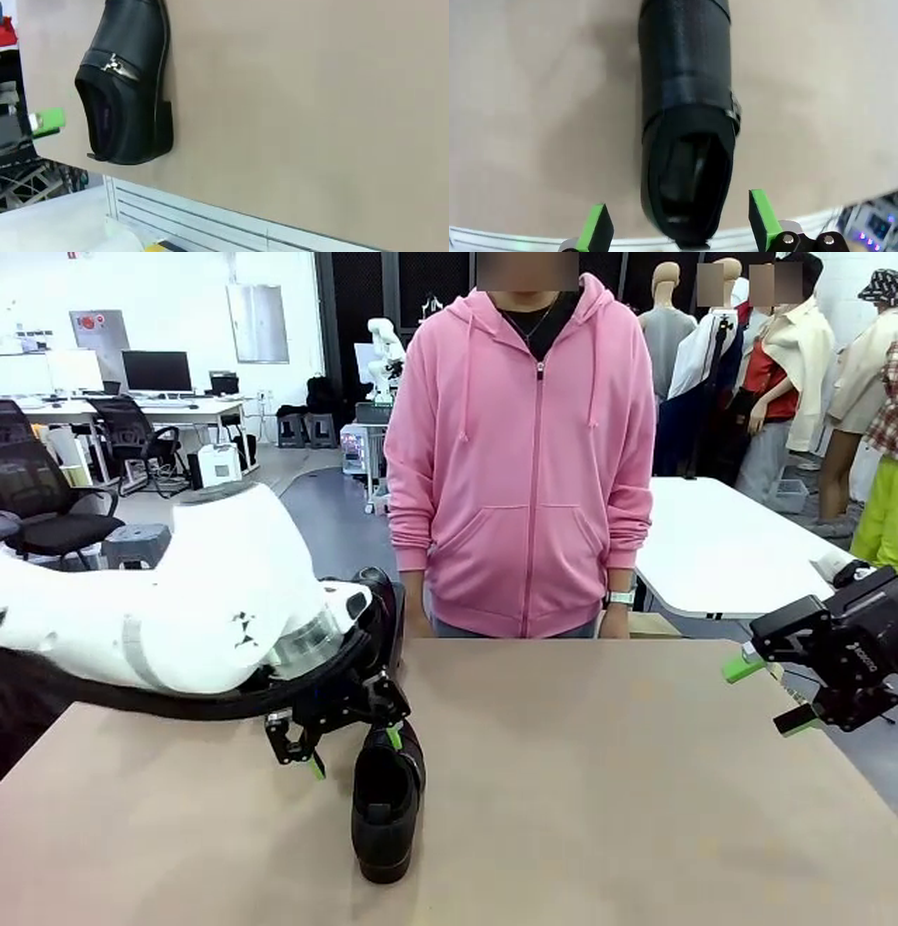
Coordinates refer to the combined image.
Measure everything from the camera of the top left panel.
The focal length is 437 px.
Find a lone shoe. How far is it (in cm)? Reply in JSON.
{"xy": [127, 60], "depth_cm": 48.9}
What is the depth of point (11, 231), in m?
1.774
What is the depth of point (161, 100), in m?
0.523
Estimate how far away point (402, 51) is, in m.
0.322
